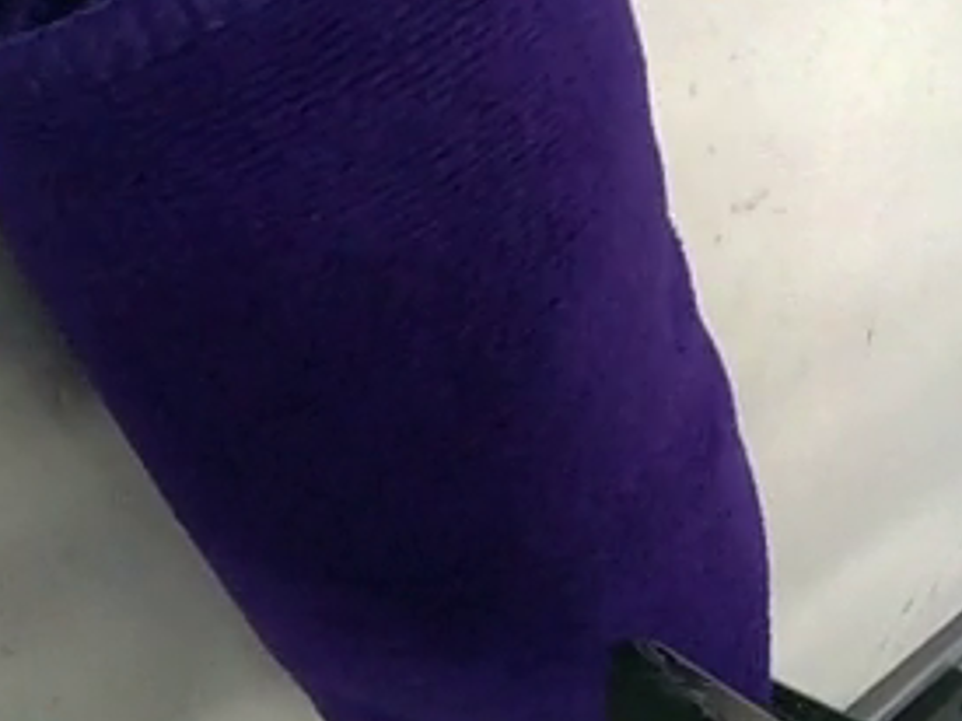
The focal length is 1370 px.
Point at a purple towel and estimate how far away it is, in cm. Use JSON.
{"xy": [383, 320], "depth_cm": 13.8}
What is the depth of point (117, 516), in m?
0.209
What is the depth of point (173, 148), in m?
0.126
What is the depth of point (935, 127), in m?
0.388
